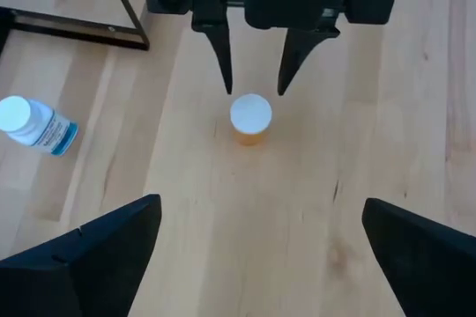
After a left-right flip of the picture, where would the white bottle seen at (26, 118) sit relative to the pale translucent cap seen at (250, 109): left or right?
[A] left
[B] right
[B]
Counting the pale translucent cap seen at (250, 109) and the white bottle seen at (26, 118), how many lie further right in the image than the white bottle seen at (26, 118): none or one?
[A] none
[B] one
[B]
